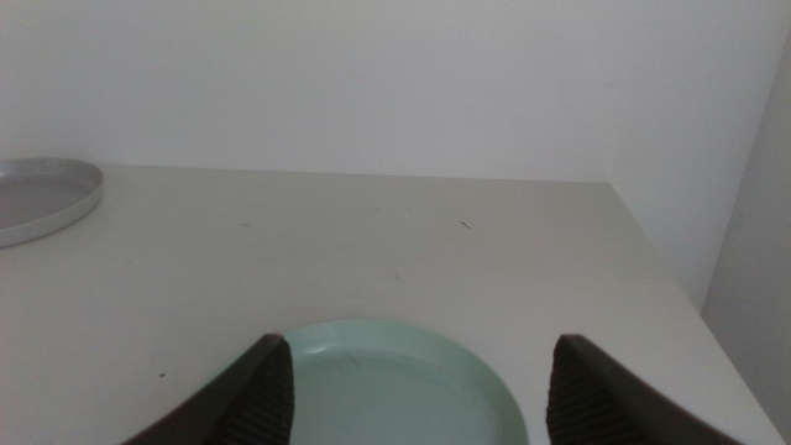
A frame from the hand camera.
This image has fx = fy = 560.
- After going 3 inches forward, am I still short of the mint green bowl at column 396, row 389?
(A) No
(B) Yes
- B
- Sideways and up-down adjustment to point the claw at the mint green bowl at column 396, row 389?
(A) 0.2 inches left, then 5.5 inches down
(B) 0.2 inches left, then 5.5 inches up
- A
